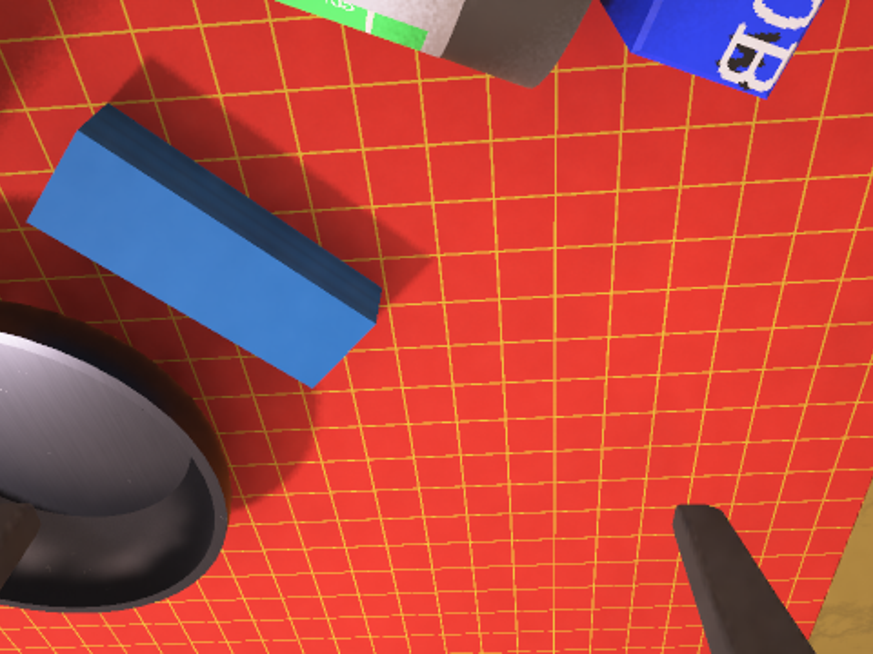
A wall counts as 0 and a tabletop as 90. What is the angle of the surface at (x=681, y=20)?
90°
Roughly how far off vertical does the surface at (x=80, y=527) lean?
51°
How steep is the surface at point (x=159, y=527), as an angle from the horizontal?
45°
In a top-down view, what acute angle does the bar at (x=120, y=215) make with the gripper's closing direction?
41°
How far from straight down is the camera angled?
37°
